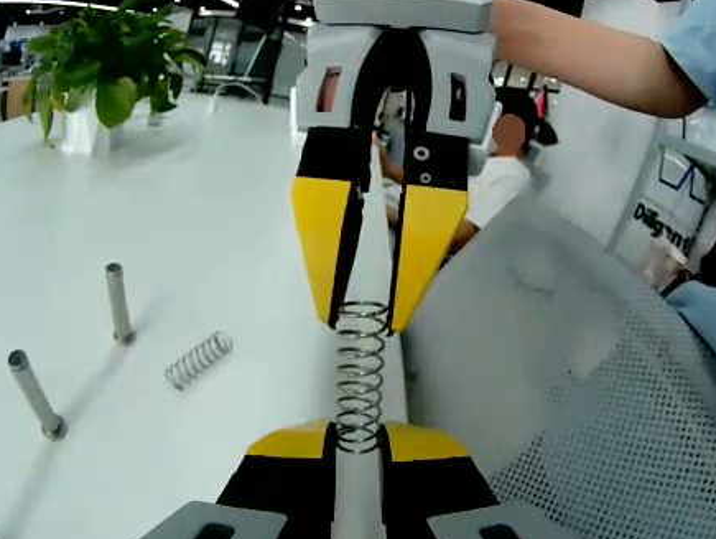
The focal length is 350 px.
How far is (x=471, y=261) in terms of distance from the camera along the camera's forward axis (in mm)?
290

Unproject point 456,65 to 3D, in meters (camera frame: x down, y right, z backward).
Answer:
(-0.081, 0.040, -0.118)

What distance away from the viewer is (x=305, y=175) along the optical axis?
0.378ft

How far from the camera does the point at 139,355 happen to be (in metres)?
0.19

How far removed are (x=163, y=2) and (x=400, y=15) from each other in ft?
22.55

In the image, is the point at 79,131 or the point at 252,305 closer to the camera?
the point at 252,305

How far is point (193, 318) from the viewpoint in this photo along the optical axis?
0.24 meters

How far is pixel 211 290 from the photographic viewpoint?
0.27 meters

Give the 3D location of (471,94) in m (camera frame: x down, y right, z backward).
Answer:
(-0.066, 0.043, -0.115)

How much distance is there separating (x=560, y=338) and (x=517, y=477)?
0.298ft

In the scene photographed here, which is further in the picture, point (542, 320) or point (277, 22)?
point (277, 22)

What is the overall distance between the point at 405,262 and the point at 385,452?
5.7 cm

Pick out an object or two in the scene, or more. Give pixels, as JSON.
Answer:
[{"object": "grey mesh chair", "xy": [598, 432]}]

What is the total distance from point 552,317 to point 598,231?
1625mm

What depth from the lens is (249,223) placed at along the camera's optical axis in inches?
15.74

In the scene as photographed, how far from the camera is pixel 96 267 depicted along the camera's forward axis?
24.6 centimetres

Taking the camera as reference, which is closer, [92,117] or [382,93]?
[382,93]

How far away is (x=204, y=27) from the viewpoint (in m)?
4.63
